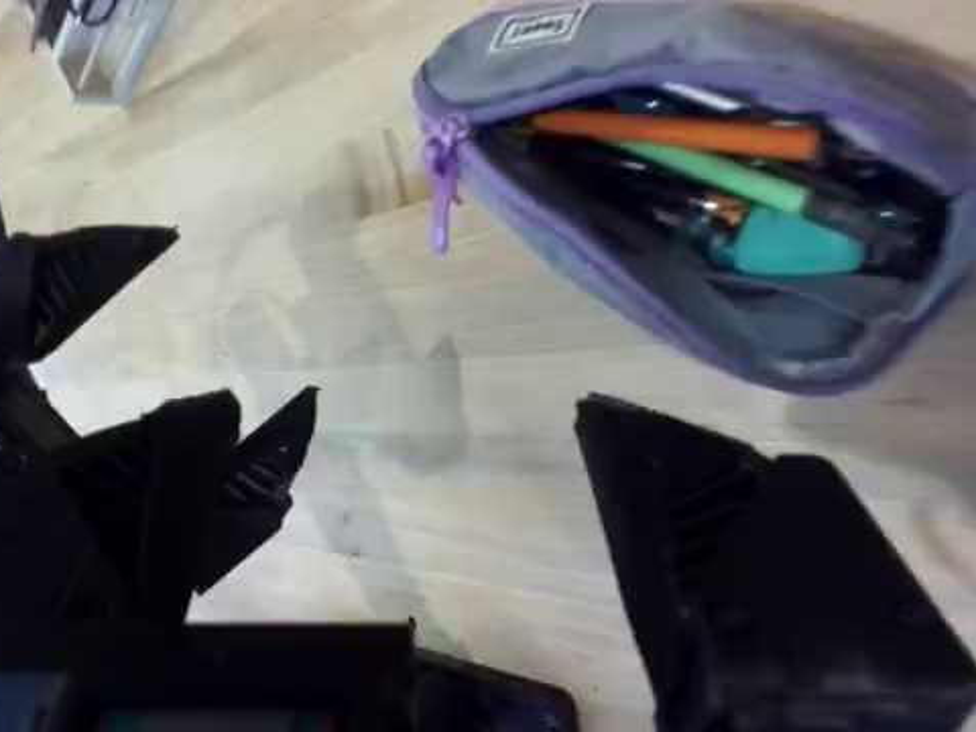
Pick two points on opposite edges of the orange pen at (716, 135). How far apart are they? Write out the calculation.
True size ≈ 10.4 cm
Edge pixels: (531, 120), (821, 145)
Apparent size = √((821 - 531)² + (145 - 120)²) = 291 px
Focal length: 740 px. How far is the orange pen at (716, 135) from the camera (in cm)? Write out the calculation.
Depth = focal length · true size / apparent size = 740 · 10.4 / 291 = 26.4 cm
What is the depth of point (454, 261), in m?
0.412
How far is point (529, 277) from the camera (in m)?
0.382
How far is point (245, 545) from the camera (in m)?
0.342
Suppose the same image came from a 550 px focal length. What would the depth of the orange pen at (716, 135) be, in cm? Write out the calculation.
Depth = focal length · true size / apparent size = 550 · 10.4 / 291 = 19.7 cm
